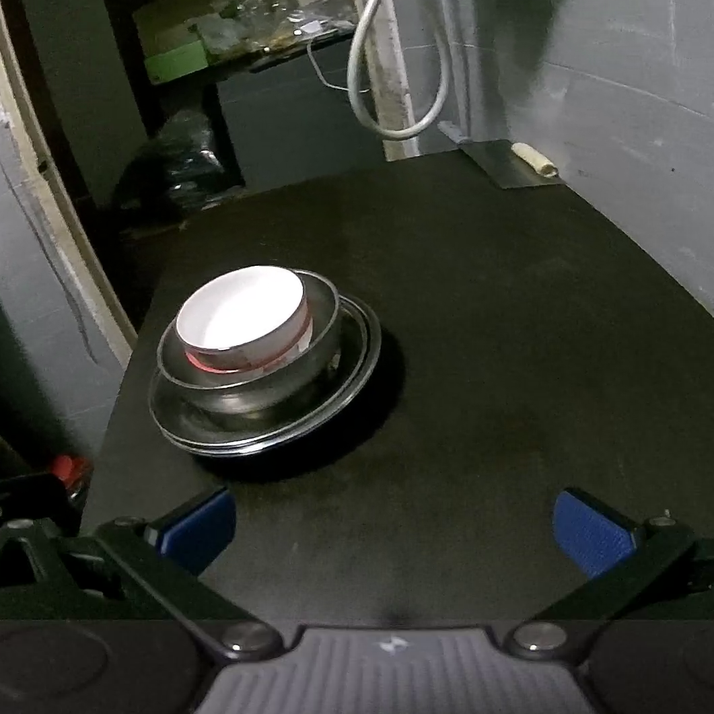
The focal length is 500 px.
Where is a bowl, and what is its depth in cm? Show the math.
Pixel: (247, 315)
Edges: (186, 348), (304, 289)
Apparent span = √((304 − 186)² + (348 − 289)²) = 132 px
Real span ≈ 8.2 cm
Depth = focal length × real span ÷ apparent span = 500 × 8.2 ÷ 132 = 31.1 cm
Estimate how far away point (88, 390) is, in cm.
109.8
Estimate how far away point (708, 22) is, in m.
0.221
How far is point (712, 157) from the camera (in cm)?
28.0
